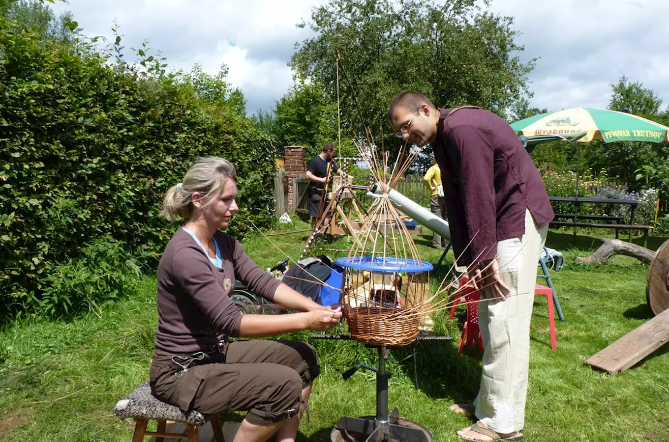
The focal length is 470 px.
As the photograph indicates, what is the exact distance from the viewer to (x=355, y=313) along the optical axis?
2084 mm

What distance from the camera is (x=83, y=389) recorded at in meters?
3.14

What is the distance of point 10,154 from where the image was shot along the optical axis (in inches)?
142

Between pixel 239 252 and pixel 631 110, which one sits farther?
pixel 631 110

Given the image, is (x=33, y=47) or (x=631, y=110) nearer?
(x=33, y=47)

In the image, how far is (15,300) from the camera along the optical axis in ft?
12.6

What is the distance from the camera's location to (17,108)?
12.0 feet

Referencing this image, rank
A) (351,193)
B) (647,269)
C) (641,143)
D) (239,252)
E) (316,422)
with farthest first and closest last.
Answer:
(641,143) > (647,269) > (351,193) > (316,422) > (239,252)

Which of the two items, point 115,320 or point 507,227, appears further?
point 115,320

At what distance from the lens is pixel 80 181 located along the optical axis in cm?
436

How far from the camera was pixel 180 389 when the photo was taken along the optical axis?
1.89 meters

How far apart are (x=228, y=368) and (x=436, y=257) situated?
6.02m

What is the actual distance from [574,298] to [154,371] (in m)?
5.34

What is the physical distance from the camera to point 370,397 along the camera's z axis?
10.5ft

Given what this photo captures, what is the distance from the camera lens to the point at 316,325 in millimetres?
1926

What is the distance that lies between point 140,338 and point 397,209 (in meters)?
2.30

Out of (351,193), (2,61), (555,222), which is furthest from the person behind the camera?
(555,222)

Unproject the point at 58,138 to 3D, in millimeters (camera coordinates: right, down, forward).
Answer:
(-2389, -713, 4059)

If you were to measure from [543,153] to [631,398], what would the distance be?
37451 millimetres

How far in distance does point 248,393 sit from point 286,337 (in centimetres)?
179

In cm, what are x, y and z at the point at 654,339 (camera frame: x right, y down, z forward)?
(255, 94, 373)

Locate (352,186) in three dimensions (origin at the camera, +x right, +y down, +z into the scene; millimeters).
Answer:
(152, -286, 3875)

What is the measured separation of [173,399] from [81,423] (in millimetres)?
1287
